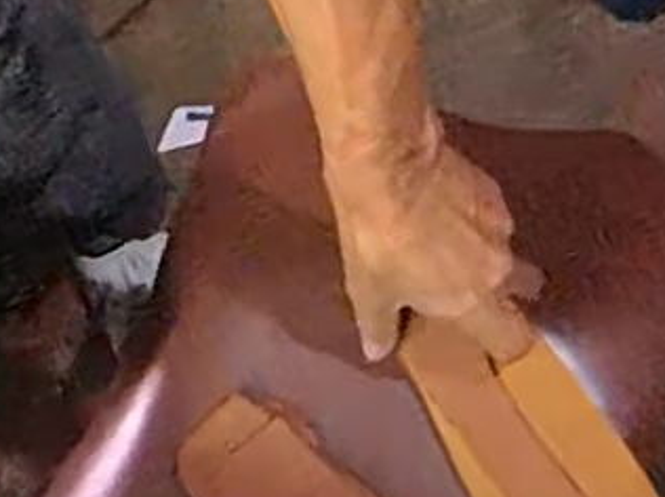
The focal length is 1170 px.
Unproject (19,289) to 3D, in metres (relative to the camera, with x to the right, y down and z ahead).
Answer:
(-0.335, 0.043, 1.259)

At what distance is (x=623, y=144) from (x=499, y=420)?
0.828 m

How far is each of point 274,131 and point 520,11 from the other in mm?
348

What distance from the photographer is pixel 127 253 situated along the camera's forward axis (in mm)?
1189

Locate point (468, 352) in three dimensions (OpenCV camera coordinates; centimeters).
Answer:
(7.1, 5.4, 62.1)

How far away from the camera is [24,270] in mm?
1263

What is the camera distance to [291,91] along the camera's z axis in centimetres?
128.2

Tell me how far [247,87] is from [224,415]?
2.375ft

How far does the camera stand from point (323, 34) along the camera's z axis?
17.34 inches

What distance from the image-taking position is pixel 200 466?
24.46 inches

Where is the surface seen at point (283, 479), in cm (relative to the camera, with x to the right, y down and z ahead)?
(-2.6, 11.9, 62.1)

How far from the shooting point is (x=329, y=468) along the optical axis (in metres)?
0.626

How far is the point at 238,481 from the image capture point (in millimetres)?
620

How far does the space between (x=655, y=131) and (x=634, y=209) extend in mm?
94

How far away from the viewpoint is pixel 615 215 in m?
1.387

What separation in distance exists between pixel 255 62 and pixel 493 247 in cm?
78.9

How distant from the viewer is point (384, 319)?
59.0 centimetres
